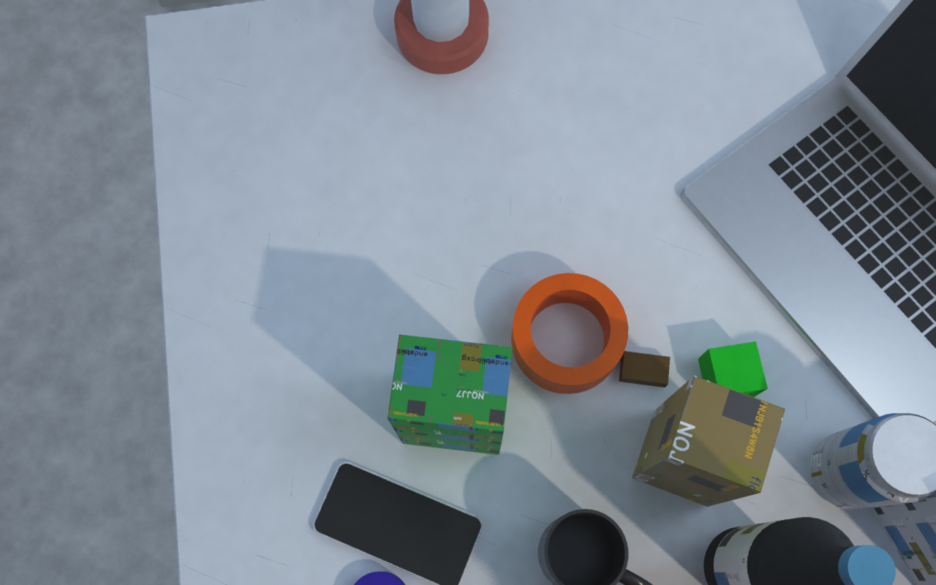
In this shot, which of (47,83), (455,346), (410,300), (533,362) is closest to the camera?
(455,346)

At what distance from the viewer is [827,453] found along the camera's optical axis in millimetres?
876

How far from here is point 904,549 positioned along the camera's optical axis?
881 millimetres

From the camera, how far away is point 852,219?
977mm

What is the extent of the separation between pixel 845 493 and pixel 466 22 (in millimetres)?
594

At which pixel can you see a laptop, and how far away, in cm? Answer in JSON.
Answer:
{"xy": [847, 215], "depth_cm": 97.8}

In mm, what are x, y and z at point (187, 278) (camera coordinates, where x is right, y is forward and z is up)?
(-286, 980, 14)

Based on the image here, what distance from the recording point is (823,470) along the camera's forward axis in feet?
2.897

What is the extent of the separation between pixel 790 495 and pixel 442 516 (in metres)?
0.332

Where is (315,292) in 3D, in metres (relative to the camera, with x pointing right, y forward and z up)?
(-0.155, 0.975, 0.000)

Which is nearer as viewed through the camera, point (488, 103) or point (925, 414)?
point (925, 414)

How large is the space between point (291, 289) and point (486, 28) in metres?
0.344

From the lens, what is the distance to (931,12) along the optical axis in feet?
2.953

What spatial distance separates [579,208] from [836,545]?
1.465 feet

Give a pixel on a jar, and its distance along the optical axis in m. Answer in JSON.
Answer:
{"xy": [877, 463], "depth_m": 0.782}

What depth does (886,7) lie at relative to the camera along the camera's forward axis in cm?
105.9

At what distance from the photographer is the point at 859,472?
80.4 centimetres

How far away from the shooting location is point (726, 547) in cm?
83.2

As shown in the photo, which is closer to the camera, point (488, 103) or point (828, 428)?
point (828, 428)
